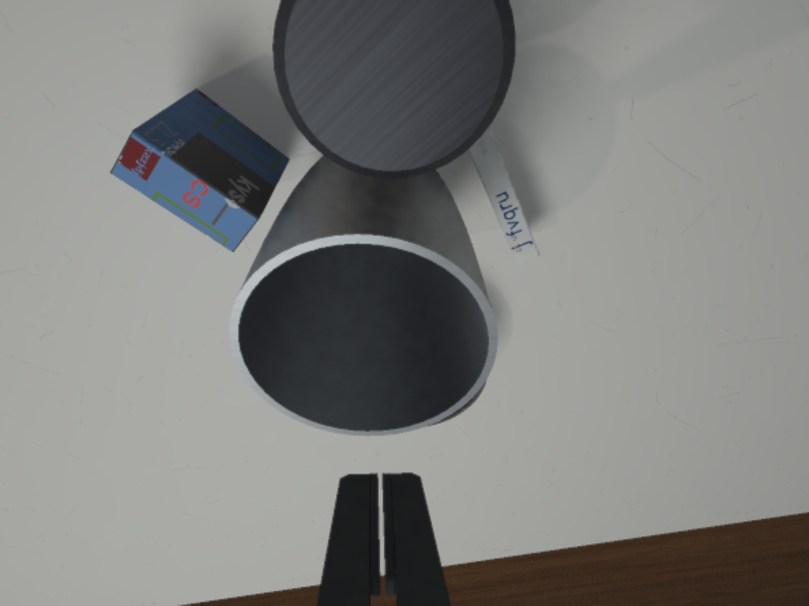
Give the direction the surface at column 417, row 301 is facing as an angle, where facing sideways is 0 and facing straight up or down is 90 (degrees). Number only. 4
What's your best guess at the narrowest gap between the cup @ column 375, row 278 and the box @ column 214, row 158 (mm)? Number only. 7
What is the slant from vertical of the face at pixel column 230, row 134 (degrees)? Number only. 0
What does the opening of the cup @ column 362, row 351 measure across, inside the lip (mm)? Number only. 86
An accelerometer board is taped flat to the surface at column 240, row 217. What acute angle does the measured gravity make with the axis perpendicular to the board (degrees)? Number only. 2
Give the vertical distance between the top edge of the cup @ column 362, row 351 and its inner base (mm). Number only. 134
